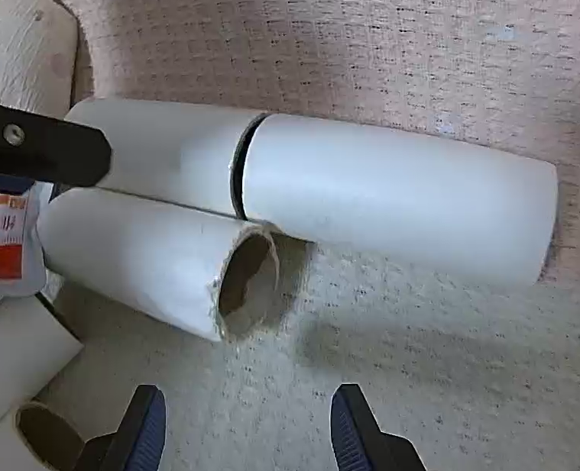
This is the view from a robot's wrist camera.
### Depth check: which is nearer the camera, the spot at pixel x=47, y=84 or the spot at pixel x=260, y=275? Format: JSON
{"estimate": "spot at pixel x=260, y=275"}

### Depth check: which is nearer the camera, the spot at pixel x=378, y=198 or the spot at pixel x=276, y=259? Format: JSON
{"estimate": "spot at pixel x=378, y=198"}

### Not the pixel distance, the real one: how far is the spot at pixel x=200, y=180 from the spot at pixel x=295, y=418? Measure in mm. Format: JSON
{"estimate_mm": 89}

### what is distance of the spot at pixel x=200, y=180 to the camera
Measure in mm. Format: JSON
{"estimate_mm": 158}

